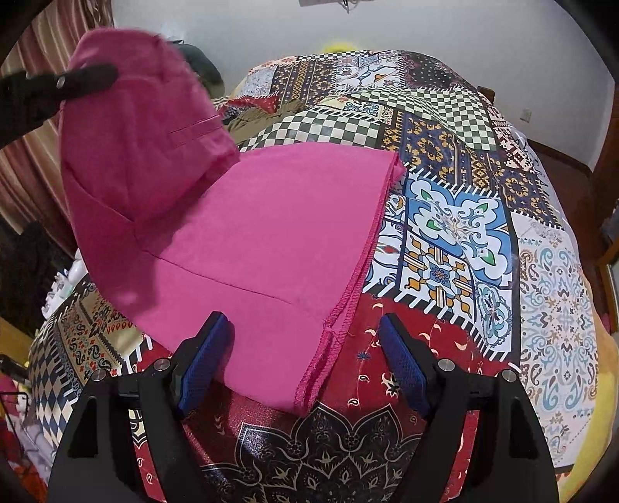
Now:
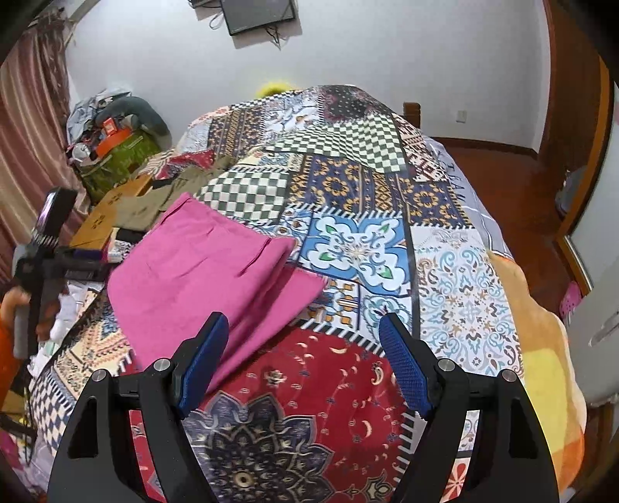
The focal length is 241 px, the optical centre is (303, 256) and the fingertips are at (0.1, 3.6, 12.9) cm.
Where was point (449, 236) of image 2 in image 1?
[546, 232]
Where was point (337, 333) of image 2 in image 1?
[460, 323]
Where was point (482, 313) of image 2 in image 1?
[574, 323]
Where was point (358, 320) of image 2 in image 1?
[475, 310]
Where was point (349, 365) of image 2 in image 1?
[466, 364]
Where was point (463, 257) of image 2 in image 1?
[560, 258]
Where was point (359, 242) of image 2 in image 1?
[456, 216]
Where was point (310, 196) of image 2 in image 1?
[405, 154]
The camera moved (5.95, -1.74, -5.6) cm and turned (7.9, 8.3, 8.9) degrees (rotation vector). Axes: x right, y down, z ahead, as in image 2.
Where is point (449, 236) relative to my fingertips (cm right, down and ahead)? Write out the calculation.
In image 1: (546, 232)
Lens distortion: too large to triangulate
Estimated depth ≈ 26.0 cm
Right of the camera ≈ 18.4 cm
Down from the camera ≈ -2.5 cm
Offset = (right, down, depth) − fingertips = (18.4, -2.5, 26.0) − (0.1, 3.6, 12.9) = (18.3, -6.1, 13.1) cm
If I closed now, would that point be between the fingertips? no
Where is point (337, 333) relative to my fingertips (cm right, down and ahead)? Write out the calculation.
In image 1: (460, 323)
Lens distortion: too large to triangulate
Estimated depth ≈ 18.8 cm
Right of the camera ≈ 2.8 cm
Down from the camera ≈ 6.3 cm
Offset = (right, down, depth) − fingertips = (2.8, 6.3, 18.8) − (0.1, 3.6, 12.9) = (2.7, 2.7, 5.9) cm
If I closed now, would that point be between the fingertips? no
